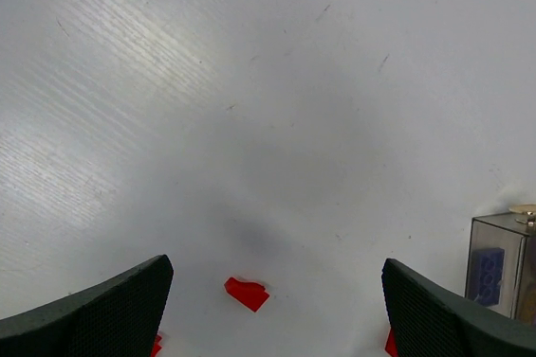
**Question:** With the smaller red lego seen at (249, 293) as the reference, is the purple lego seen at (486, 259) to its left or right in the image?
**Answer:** right

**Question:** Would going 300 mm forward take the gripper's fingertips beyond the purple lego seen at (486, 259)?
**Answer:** Yes.

